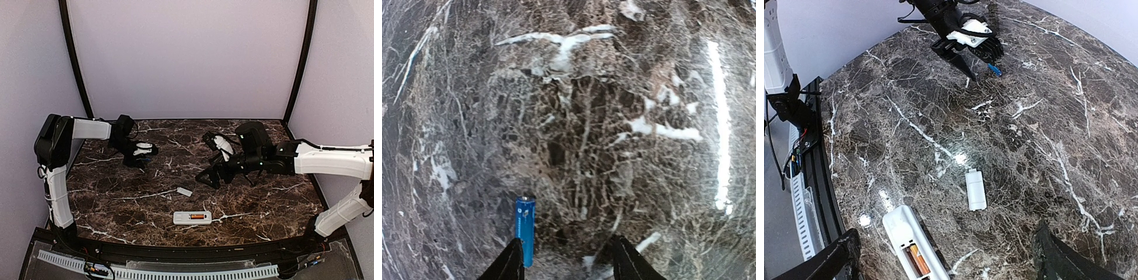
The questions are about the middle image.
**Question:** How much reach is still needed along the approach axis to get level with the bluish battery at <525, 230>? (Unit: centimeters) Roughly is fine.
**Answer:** I'd say 1 centimeter.

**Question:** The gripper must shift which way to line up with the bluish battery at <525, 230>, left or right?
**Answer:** The bluish battery at <525, 230>? left.

